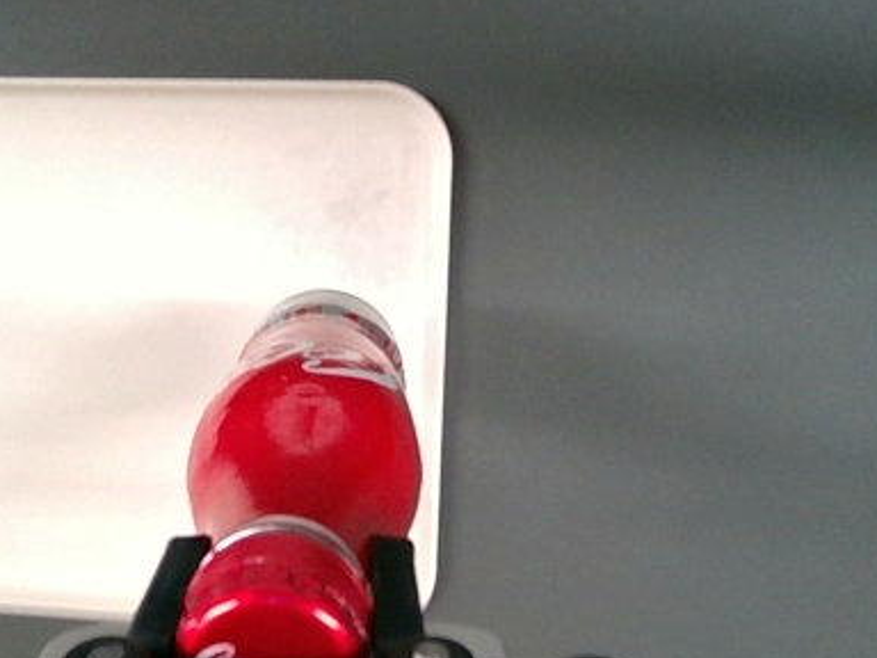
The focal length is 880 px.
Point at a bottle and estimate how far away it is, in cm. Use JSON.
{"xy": [304, 451], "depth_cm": 15.9}
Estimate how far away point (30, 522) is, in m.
0.439
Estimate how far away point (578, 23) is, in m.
0.393
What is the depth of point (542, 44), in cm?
39.5
